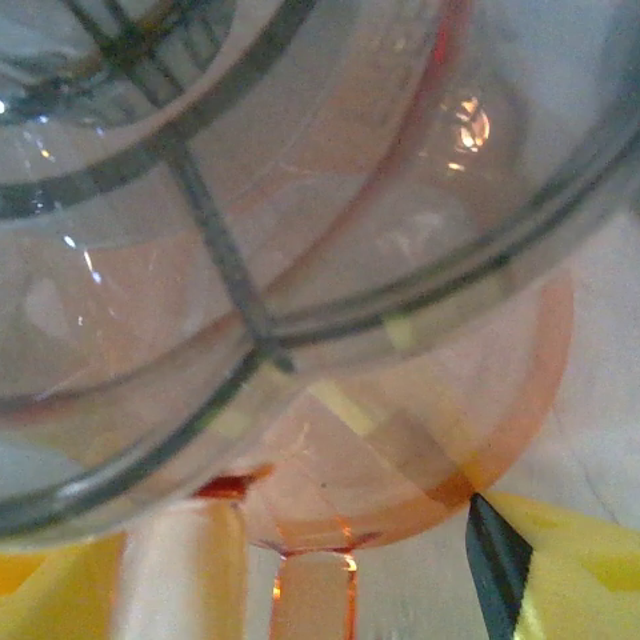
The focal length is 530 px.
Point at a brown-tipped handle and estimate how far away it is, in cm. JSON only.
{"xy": [314, 607], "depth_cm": 11.0}
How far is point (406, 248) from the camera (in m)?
0.14
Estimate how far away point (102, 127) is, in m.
0.19
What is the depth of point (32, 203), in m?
0.19
